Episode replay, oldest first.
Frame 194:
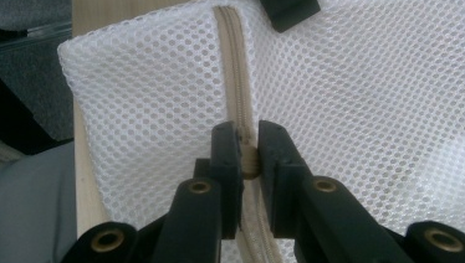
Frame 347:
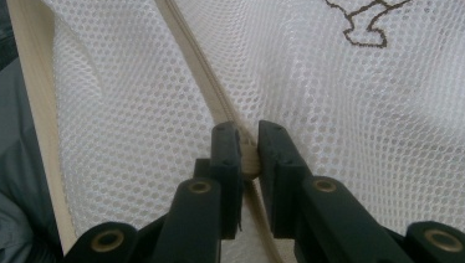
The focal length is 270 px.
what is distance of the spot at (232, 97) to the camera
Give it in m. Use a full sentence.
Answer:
Looking through the camera, the spot at (232, 97) is about 0.118 metres away.
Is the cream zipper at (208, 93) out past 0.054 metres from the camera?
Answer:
Yes.
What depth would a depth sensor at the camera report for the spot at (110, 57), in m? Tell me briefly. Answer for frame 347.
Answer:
The camera depth at the spot at (110, 57) is 0.119 metres.
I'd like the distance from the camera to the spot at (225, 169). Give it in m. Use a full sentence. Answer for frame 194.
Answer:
Seen from the camera, the spot at (225, 169) lies at a depth of 0.073 metres.
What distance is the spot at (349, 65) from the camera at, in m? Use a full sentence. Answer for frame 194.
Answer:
The distance between the lens and the spot at (349, 65) is 0.140 metres.
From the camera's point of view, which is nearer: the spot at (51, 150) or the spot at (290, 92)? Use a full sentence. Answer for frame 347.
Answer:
Between the spot at (290, 92) and the spot at (51, 150), the nearer to the camera turns out to be the spot at (290, 92).
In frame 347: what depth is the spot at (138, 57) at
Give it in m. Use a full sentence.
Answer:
Looking through the camera, the spot at (138, 57) is about 0.113 metres away.
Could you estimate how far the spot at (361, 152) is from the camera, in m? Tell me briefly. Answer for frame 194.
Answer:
The camera depth at the spot at (361, 152) is 0.134 metres.
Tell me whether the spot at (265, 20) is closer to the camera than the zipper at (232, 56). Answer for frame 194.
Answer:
No.
